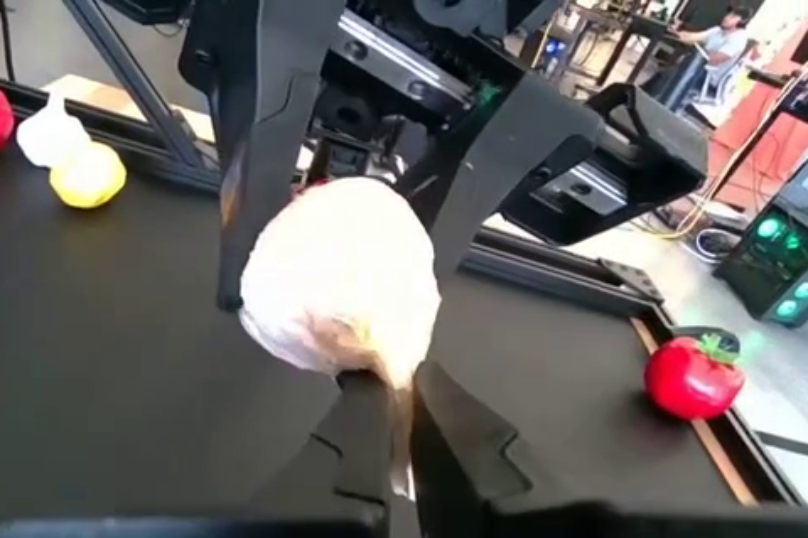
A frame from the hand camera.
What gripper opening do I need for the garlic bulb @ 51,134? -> 5.3cm
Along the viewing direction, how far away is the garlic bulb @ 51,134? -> 46.3cm
